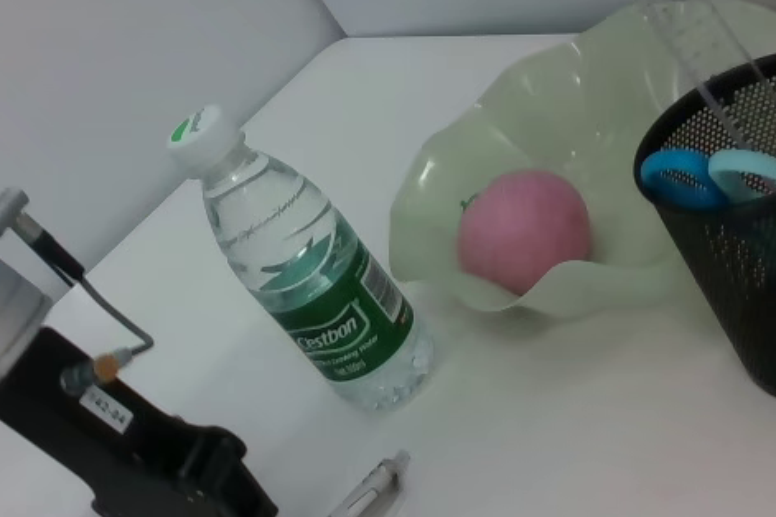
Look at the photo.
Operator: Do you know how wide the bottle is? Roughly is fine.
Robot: about 59 mm
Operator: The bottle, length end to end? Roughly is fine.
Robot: about 181 mm
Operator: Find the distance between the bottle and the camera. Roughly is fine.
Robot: about 470 mm
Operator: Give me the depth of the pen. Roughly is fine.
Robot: about 459 mm
